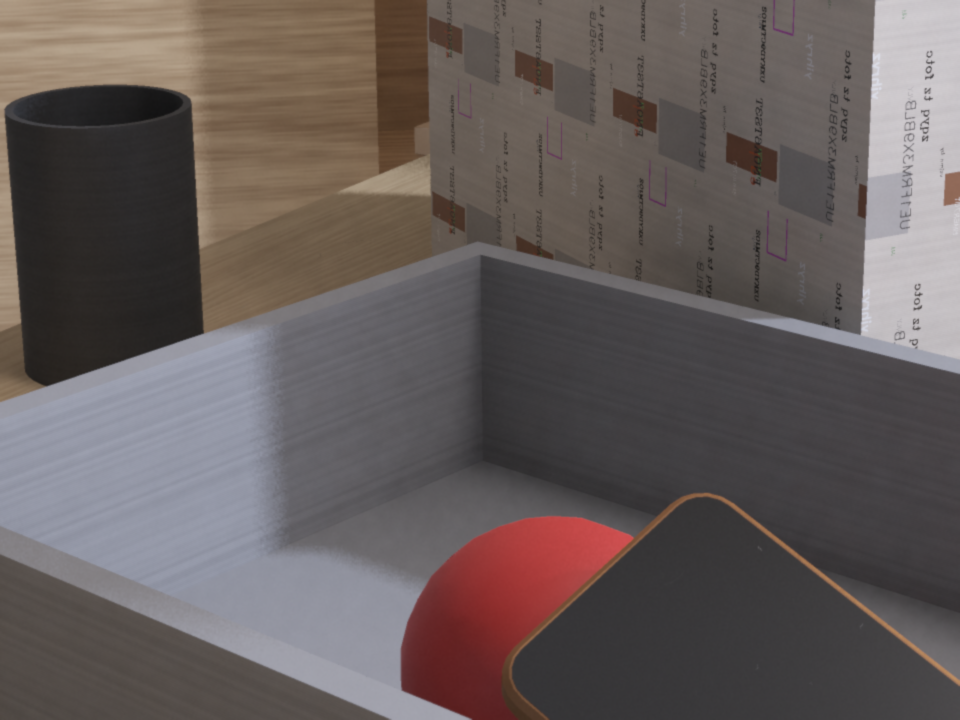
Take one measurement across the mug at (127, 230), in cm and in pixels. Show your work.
True span ≈ 6.7 cm
Opposite edges: (14, 239), (197, 225)
Apparent span = √((197 - 14)² + (239 - 225)²) = 184 px
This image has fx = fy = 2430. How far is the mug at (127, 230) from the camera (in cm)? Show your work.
Distance = focal length · true span / apparent span = 2430 · 6.7 / 184 = 88.5 cm
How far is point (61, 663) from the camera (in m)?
0.562
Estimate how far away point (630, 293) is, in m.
0.749
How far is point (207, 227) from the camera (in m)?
2.347
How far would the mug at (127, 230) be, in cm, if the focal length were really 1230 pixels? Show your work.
Distance = focal length · true span / apparent span = 1230 · 6.7 / 184 = 44.8 cm
